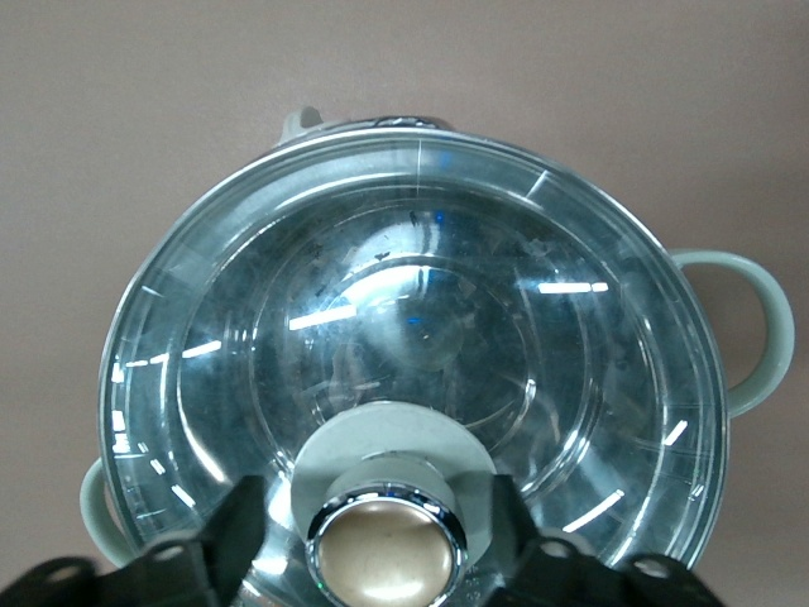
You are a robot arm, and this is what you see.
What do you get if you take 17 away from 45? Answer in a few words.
28
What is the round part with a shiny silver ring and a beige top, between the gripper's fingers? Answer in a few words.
The lid's knob
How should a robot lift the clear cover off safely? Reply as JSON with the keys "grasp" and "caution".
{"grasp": "close the gripper around the knob and lift straight up", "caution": "move slowly and keep it level, since it may be glass and could break if dropped"}
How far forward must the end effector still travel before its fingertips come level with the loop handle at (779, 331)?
Something like 60 millimetres.
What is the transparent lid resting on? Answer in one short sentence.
The lid is resting on a pot with pale side handles.
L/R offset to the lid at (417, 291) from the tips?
14 millimetres to the right.
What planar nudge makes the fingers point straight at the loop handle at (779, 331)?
Correction is 178 millimetres to the right and 47 millimetres up.
